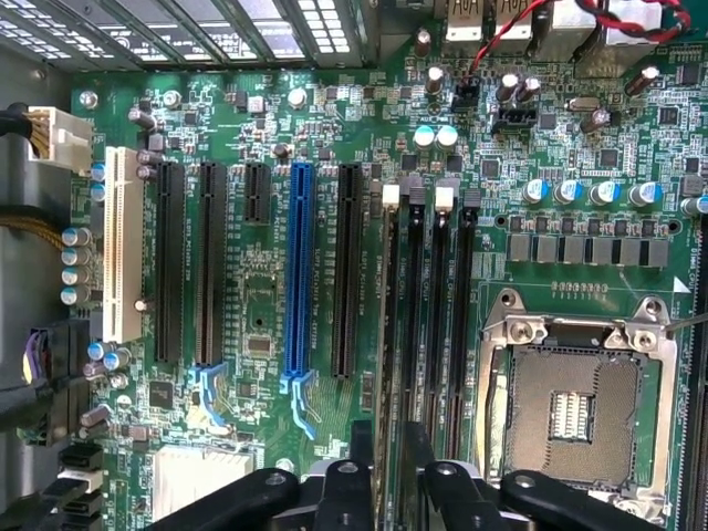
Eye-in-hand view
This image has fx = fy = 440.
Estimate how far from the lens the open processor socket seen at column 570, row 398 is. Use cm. 18.0 cm.
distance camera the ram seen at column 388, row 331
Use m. 0.187 m.
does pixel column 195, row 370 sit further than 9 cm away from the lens Yes.
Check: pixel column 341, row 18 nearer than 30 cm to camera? Yes.
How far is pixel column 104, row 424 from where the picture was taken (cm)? 20.8 cm.
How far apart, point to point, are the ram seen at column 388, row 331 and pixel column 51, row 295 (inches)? 6.3 in.
